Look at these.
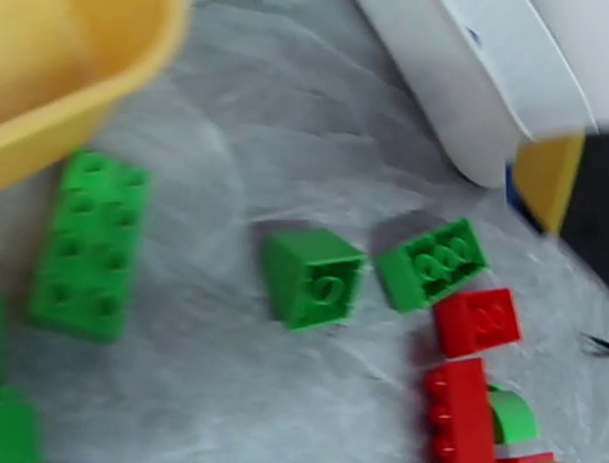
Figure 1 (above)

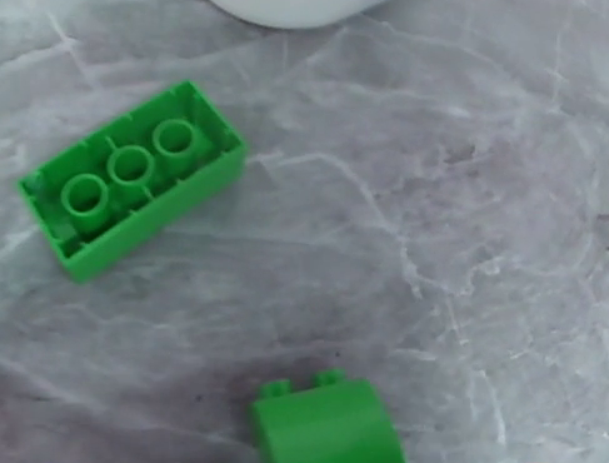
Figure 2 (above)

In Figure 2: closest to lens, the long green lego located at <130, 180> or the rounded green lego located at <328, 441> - The rounded green lego
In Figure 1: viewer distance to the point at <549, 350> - 33 centimeters
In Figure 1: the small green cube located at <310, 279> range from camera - 21 centimeters
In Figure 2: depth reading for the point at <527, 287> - 18 centimeters
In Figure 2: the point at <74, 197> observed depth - 14 centimeters
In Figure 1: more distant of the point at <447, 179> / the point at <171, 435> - The point at <447, 179>
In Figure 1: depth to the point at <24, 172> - 17 centimeters
